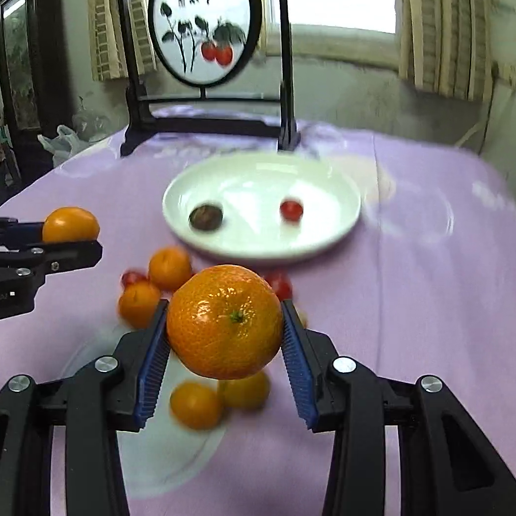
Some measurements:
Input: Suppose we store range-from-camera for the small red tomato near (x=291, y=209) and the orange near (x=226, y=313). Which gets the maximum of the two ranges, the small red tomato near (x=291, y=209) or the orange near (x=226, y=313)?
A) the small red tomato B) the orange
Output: A
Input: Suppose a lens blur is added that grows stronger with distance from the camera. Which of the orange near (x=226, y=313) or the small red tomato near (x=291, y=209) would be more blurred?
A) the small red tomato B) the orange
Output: A
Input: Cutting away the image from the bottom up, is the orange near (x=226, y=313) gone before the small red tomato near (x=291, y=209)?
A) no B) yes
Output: B
